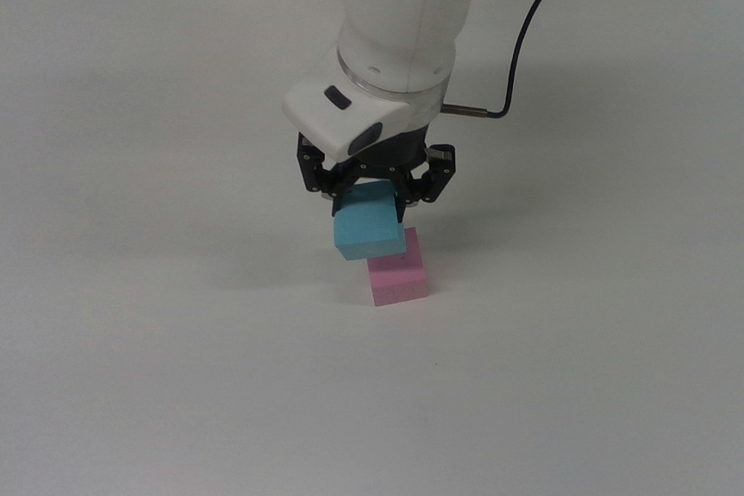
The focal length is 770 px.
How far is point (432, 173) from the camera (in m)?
0.684
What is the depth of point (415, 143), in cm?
62.2
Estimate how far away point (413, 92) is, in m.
0.546
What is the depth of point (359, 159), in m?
0.627
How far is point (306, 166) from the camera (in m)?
0.669
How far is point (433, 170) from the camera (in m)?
0.686
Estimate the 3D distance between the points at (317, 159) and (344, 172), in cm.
2.7
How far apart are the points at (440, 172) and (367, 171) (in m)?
0.065
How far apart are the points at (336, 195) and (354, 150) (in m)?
0.157
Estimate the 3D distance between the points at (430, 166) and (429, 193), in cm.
3.3
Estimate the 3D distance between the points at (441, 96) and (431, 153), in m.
0.104
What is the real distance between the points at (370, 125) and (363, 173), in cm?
12.6
